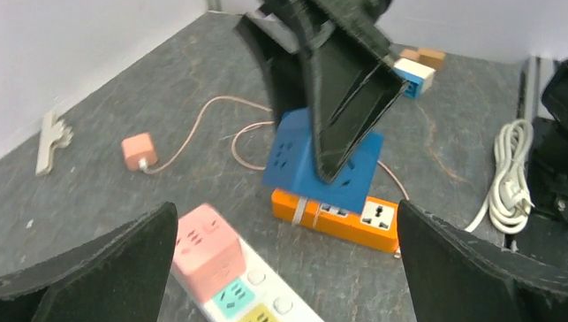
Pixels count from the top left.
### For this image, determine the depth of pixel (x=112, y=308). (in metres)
0.095

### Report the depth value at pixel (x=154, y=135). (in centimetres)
60.8

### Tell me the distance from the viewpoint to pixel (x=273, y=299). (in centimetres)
37.5

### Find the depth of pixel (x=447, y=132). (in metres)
0.580

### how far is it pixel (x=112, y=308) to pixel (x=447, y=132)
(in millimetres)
573

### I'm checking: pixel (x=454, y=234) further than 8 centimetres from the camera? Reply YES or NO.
YES.

